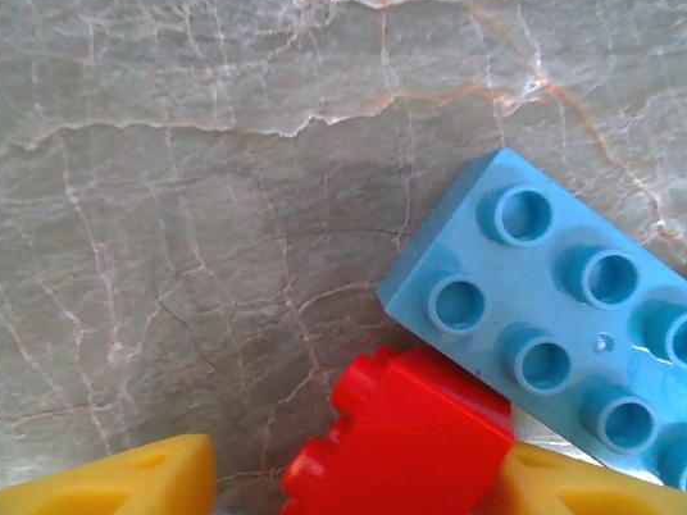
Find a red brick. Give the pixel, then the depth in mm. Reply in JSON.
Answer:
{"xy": [397, 443], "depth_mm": 70}

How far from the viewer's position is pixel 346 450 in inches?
2.76

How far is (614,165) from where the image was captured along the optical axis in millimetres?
96

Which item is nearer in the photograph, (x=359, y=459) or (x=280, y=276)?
(x=359, y=459)

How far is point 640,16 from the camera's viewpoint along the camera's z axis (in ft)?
0.307

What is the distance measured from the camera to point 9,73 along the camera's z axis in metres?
0.093

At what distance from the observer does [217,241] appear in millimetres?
96

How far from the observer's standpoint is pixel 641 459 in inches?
3.20

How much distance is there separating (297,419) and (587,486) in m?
0.052

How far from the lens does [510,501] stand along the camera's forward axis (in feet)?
0.236

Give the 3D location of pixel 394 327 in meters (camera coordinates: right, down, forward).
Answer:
(0.010, 0.014, 0.098)

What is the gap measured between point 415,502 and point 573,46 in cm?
8.4

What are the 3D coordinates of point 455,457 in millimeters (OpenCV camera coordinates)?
(16, 28, 69)

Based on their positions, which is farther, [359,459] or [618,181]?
[618,181]

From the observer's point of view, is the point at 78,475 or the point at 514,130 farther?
the point at 514,130

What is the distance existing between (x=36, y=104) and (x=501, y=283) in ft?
0.294

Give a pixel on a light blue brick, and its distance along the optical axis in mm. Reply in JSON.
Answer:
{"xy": [571, 335], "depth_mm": 79}

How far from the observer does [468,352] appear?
0.079 meters

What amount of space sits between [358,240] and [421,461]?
1.67 inches
